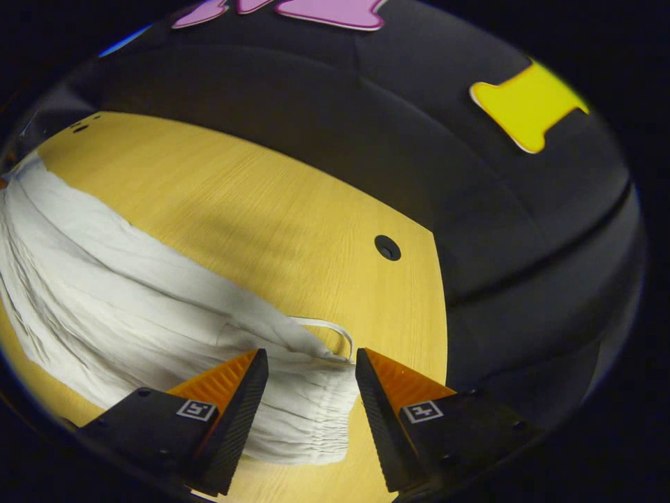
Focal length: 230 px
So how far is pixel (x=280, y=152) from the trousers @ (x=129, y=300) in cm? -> about 39.7 centimeters
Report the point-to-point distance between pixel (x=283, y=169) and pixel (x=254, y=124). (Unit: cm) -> about 12.1 centimeters
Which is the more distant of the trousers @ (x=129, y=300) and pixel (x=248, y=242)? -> pixel (x=248, y=242)
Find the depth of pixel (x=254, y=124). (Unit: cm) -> about 33.7 centimeters
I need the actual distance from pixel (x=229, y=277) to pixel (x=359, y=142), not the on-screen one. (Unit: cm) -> about 31.2 centimeters
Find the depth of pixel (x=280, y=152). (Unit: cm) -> about 40.5 centimeters
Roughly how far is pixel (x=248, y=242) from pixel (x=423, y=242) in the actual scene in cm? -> about 36.7 centimeters
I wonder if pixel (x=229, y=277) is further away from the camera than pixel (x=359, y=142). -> no
